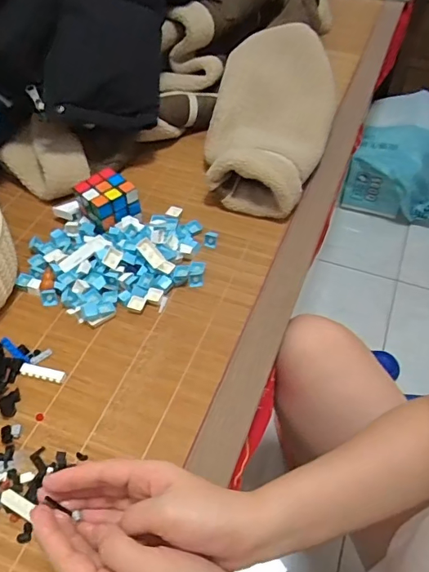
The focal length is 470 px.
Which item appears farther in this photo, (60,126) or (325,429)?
(60,126)

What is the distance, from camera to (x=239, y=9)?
878mm

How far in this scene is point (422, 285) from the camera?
1203 mm

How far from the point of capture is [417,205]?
1356 mm

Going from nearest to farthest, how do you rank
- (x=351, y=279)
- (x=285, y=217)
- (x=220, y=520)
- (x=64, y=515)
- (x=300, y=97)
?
(x=220, y=520), (x=64, y=515), (x=285, y=217), (x=300, y=97), (x=351, y=279)

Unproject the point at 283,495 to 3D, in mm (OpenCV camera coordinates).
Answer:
(50, 152, 327)

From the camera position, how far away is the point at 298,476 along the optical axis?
1.124ft

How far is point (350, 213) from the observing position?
53.24 inches

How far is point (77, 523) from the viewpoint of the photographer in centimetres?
34.3

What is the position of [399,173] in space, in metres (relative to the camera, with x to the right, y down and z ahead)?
(0.481, -0.290, 1.210)

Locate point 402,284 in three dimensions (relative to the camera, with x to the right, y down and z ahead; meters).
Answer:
(0.494, -0.004, 1.207)

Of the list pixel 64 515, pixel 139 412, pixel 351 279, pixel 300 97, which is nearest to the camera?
pixel 64 515

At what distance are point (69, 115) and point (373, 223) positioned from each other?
947 millimetres

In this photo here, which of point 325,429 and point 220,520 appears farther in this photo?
point 325,429

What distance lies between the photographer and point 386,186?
4.061 ft

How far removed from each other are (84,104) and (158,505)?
54.7 cm

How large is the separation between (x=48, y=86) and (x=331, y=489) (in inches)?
23.34

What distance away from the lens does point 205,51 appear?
845 mm

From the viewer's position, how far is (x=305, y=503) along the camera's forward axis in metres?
0.324

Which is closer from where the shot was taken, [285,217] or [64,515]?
[64,515]

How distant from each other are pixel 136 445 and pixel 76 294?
0.672 feet

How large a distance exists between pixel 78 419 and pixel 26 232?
0.296m

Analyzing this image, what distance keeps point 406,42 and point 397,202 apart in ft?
1.327
